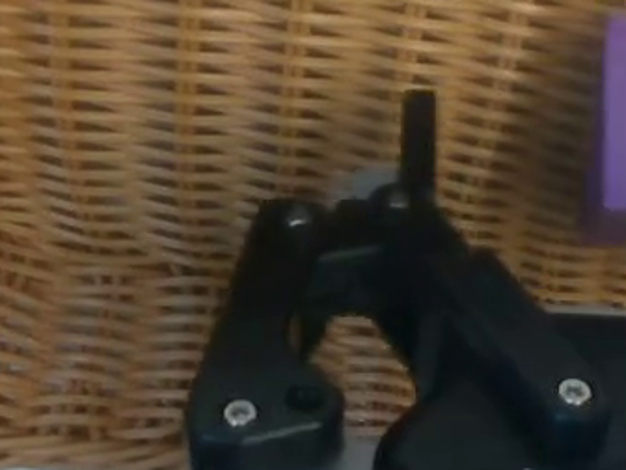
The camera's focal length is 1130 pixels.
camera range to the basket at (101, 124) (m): 0.292
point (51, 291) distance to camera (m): 0.314
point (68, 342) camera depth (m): 0.307
